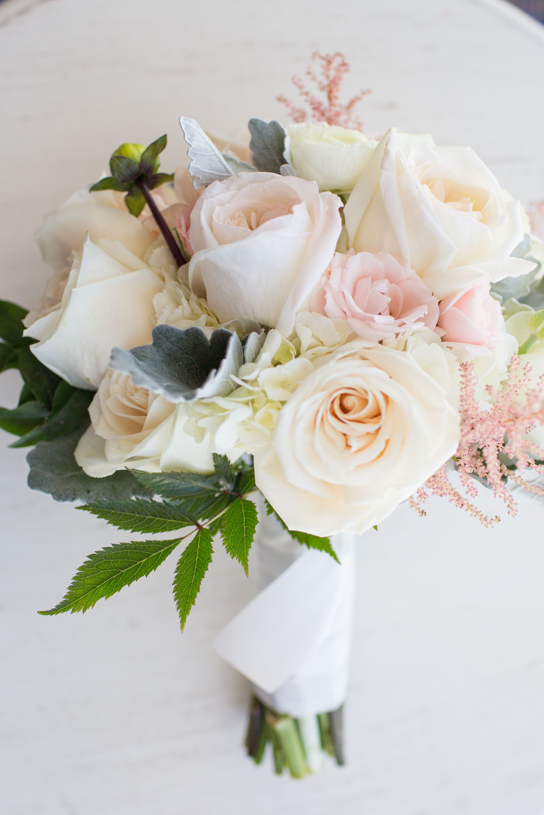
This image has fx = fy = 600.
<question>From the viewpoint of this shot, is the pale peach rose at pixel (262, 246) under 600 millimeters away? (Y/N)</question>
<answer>Y</answer>
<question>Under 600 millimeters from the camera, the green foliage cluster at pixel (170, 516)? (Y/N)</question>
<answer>Y</answer>
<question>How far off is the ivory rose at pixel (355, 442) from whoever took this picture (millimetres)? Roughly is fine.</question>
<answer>approximately 240 millimeters</answer>
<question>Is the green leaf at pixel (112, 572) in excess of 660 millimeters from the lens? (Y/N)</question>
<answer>N</answer>
